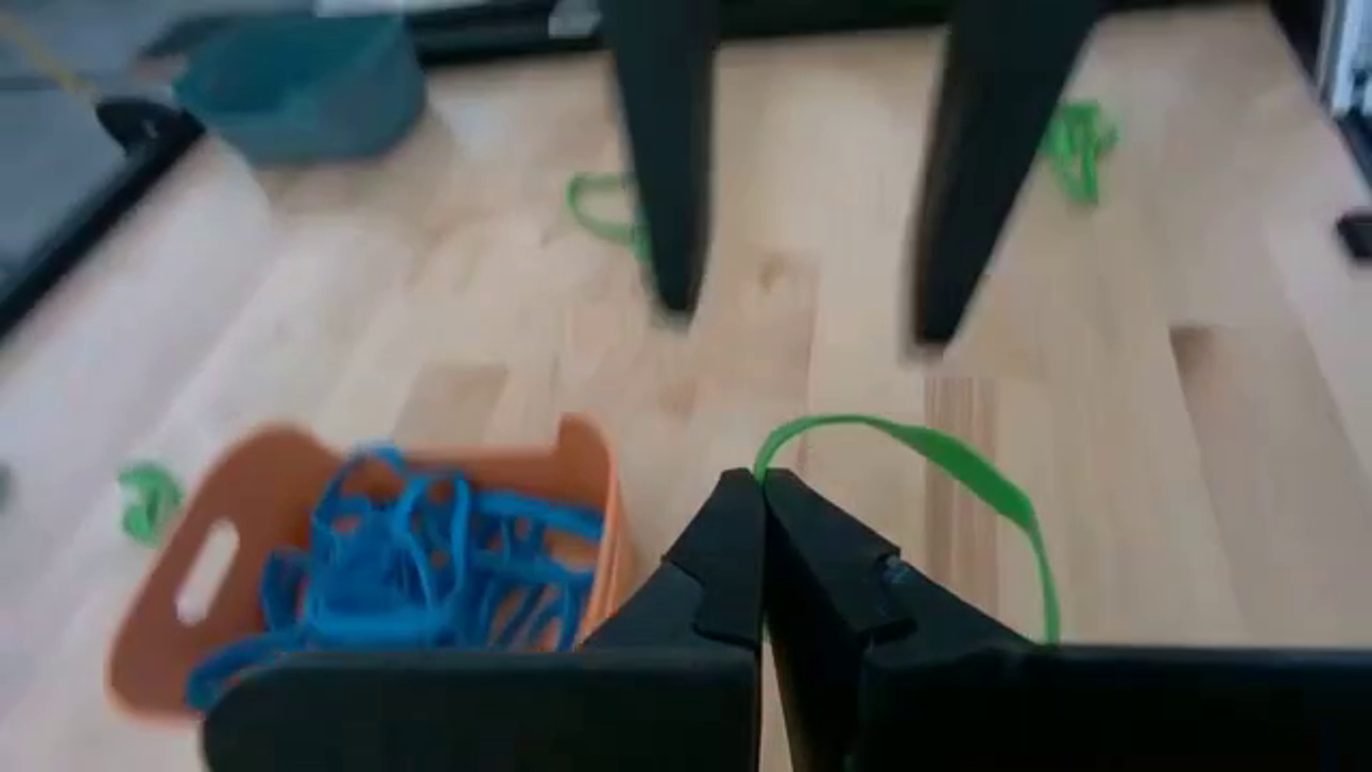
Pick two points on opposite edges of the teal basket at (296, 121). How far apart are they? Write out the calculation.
True span ~ 16.5 cm
Opposite edges: (176, 91), (423, 91)
Apparent span = 423 - 176 = 247 px
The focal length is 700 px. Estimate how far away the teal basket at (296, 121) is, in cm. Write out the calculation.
Depth = focal length * true span / apparent span = 700 * 16.5 / 247 = 46.8 cm
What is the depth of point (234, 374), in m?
0.366
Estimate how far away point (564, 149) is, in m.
0.434
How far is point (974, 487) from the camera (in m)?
0.252
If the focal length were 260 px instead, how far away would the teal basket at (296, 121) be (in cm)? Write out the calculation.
Depth = focal length * true span / apparent span = 260 * 16.5 / 247 = 17.4 cm
